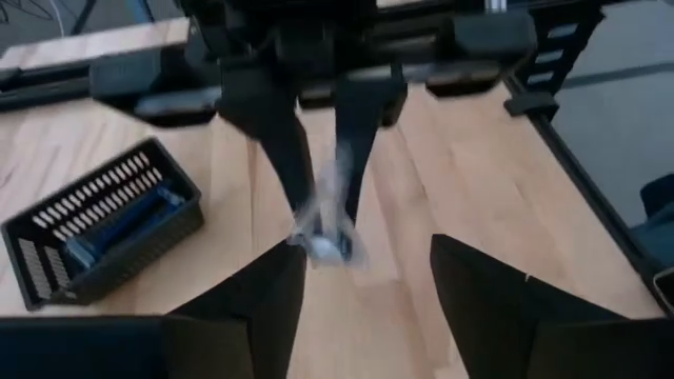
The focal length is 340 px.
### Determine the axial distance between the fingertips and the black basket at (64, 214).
Roughly 214 mm.

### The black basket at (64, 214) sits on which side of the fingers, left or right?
For the black basket at (64, 214), it's left.

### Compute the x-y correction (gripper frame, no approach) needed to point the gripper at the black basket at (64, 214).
It's 287 mm to the left and 80 mm down in the gripper's frame.

